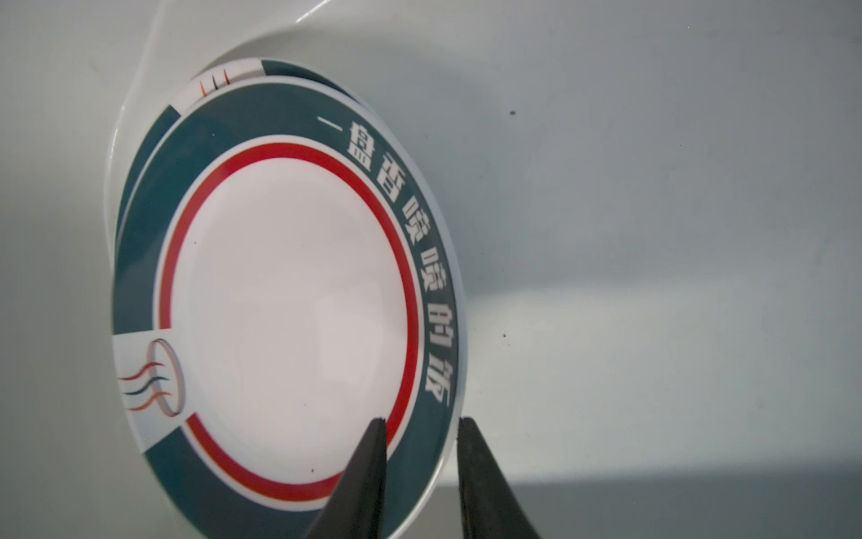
Per the wrist feed, pointing the jaws at the small lettered plate seen at [288, 296] needs a move up.
The arm's lateral step to align the jaws with the small lettered plate seen at [288, 296] is 6.0 cm to the left.
Along the gripper's pointing direction, the small lettered plate seen at [288, 296] lies ahead of the fingertips by 5.8 cm.
